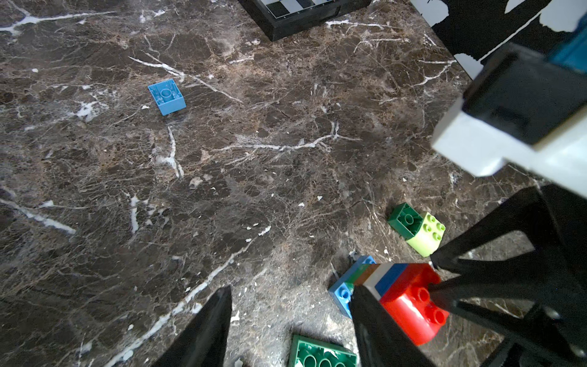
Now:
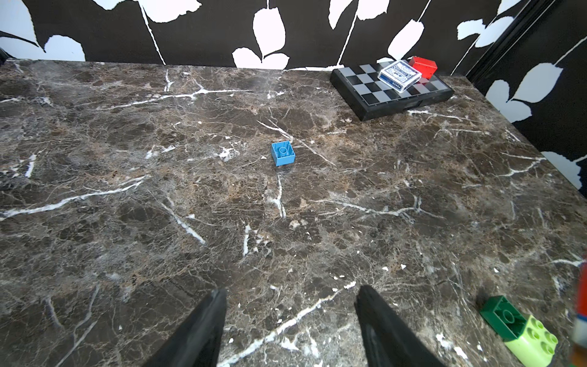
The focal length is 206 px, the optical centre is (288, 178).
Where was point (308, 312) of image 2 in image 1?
[220, 271]
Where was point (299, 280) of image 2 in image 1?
[207, 242]
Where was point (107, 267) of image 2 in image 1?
out of view
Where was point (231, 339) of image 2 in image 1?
[131, 326]
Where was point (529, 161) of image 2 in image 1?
[442, 66]
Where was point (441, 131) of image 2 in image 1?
[361, 43]
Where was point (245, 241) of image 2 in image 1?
[133, 216]
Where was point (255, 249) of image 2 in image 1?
[148, 222]
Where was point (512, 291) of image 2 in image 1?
[416, 194]
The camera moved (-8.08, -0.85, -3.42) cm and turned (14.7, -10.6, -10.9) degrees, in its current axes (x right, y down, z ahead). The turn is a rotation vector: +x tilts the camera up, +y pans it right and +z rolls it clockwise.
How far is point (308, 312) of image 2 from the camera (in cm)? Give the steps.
Match in image 1: (220, 271)
Lens distortion: small, but non-square pixels can throw off triangulation
Estimated depth ≈ 24.4 cm
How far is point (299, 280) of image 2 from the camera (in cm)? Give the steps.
Match in image 1: (207, 242)
Lens distortion: small
With the camera's turn undone = (207, 242) rotated by (-14.7, 10.6, 10.9) degrees = (226, 285)
Parallax in x = 226 - 299 = -73 px
Pixels from centre = 226 - 288 = -62 px
Depth = (focal length × move right - pixels from centre × move ahead) / parallax = (206 × (-8.08) - (-62) × (-3.42)) / (-73) = (-1664.48 - 212.04) / (-73) = -1876.52 / (-73) = 25.7 cm
